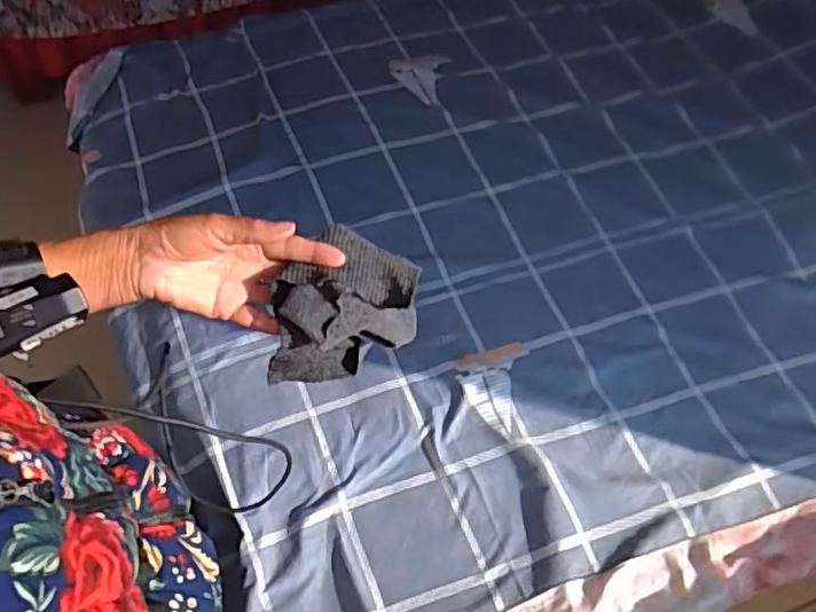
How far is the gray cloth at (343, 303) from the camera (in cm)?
54.4
